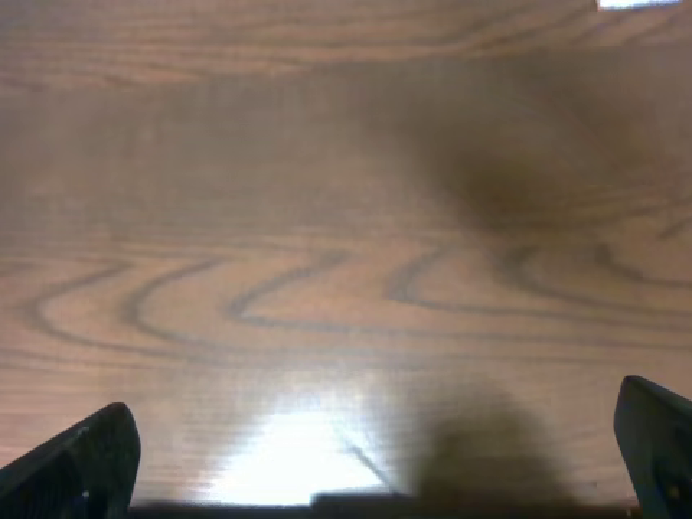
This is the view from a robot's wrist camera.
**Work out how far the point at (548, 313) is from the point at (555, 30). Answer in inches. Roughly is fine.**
It's about 10 inches.

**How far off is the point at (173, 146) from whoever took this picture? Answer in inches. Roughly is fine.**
Roughly 17 inches from the viewpoint.

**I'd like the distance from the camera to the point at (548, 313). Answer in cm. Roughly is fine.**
The depth is 37 centimetres.

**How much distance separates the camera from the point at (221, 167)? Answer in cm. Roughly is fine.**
43 centimetres or so.

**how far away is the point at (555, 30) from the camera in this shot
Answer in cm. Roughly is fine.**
41 centimetres, roughly.

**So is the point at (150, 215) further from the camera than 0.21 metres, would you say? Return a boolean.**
True

